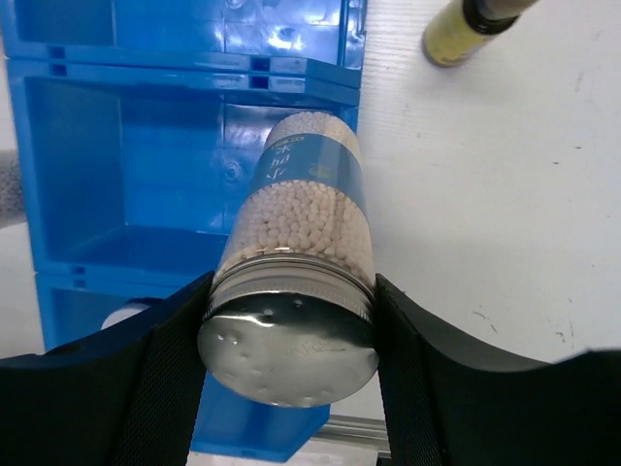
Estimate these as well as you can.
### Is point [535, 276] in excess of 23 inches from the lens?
no

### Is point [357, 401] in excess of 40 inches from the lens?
no

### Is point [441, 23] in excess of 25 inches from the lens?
no

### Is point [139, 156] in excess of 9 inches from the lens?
yes

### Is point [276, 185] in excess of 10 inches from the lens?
no

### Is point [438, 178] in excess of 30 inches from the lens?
no

